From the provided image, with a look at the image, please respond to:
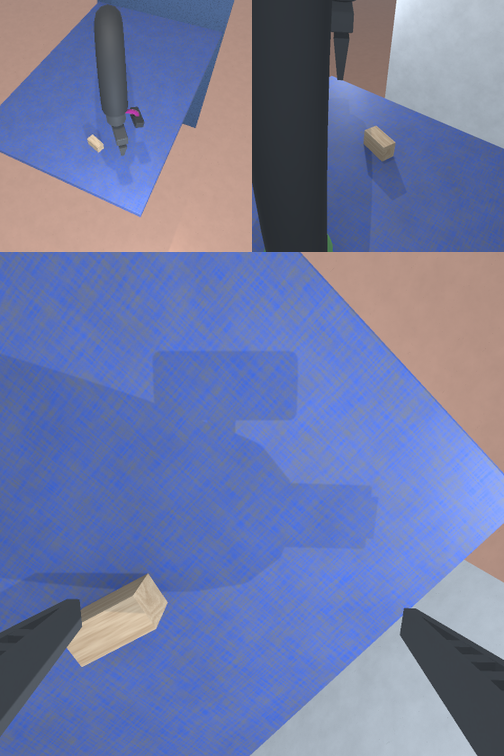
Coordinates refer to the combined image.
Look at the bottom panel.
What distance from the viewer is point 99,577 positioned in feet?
0.82

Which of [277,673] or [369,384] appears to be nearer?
[369,384]

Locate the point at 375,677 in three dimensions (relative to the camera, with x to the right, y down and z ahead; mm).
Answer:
(253, 359, 666)

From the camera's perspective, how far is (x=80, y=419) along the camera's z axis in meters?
0.23

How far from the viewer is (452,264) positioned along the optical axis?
100.6 centimetres

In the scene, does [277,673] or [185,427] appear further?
[277,673]

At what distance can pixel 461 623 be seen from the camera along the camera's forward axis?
0.60m

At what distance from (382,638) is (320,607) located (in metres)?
0.56

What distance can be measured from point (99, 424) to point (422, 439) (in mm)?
230

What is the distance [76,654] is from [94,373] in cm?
19.4

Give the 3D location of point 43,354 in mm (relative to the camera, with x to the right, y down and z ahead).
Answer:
(-139, -99, 216)

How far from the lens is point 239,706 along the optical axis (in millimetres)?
280

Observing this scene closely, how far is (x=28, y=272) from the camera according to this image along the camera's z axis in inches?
8.08

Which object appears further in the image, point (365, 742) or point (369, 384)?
point (365, 742)

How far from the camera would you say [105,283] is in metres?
0.21

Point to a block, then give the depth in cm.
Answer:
[118,619], 22.0 cm

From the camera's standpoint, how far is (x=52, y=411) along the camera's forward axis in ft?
0.73

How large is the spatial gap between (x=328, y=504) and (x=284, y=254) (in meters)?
0.17
